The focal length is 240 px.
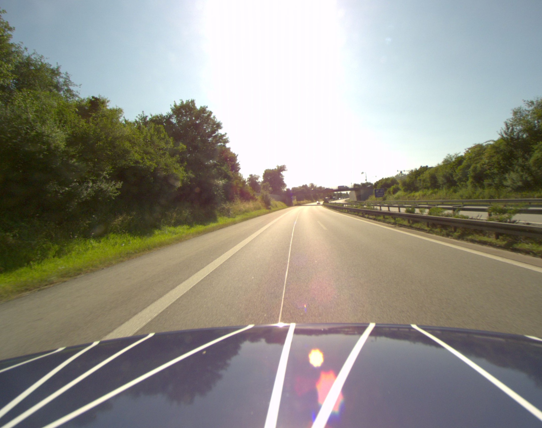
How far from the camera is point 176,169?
18.0 metres

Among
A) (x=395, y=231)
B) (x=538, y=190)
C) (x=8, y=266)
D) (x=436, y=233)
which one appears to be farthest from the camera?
(x=538, y=190)

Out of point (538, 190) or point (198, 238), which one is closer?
point (198, 238)

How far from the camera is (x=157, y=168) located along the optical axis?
16601 millimetres

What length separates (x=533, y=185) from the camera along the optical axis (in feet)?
68.3

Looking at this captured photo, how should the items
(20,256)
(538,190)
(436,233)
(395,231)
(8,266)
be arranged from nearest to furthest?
(8,266), (20,256), (436,233), (395,231), (538,190)

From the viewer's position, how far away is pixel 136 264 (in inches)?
282

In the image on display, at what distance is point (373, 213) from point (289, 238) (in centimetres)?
1022

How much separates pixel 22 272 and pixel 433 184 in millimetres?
49466

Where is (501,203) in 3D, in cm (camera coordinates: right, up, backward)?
(2146, 97, -1975)

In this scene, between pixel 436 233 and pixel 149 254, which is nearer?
pixel 149 254

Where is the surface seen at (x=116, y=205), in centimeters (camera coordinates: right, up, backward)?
(-892, 54, -1470)

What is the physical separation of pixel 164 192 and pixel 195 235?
7.19 m

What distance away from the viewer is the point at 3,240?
8169 mm

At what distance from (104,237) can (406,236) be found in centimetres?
1387

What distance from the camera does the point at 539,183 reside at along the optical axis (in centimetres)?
2039

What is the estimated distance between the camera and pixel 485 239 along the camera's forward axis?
747 cm

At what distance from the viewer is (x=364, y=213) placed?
20.4m

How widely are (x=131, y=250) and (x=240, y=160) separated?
124 feet

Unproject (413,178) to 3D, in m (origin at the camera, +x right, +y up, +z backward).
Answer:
(31.36, 7.70, -48.22)

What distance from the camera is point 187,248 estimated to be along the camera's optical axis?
30.5ft

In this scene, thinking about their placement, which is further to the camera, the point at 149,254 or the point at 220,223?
the point at 220,223

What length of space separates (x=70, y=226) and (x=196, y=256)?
250 inches
